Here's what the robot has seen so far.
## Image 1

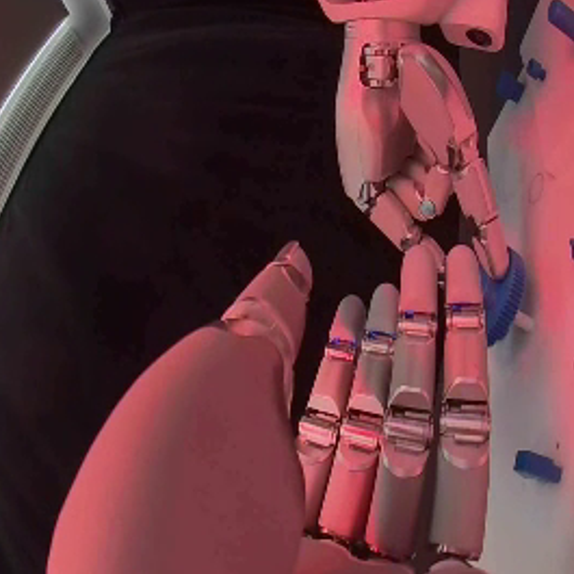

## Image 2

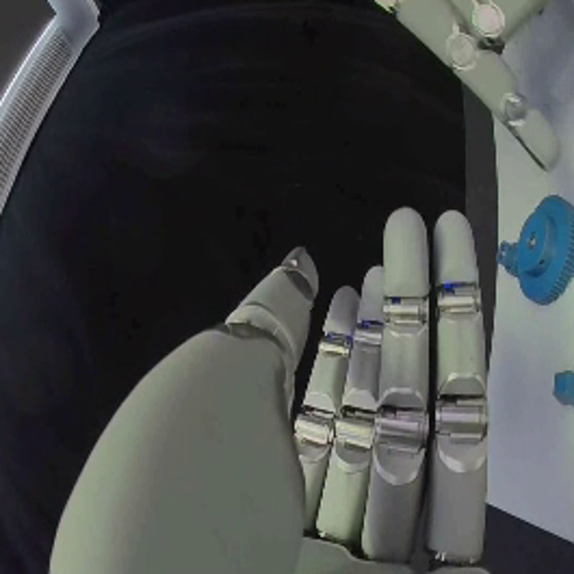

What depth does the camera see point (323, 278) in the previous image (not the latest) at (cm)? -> I'd say 62.5 centimetres.
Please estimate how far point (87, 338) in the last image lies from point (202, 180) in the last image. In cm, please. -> 43.7 centimetres
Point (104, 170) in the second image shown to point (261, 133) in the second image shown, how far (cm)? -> They're about 49.0 centimetres apart.
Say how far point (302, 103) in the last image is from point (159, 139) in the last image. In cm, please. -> Just about 40.0 centimetres.
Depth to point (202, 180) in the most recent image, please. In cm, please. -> The camera is 70.5 centimetres from point (202, 180) in the most recent image.
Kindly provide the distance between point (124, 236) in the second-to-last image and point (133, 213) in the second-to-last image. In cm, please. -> Just about 6.0 centimetres.
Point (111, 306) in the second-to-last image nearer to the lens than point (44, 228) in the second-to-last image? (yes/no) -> yes
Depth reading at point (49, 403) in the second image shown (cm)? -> About 61.7 centimetres from the camera.
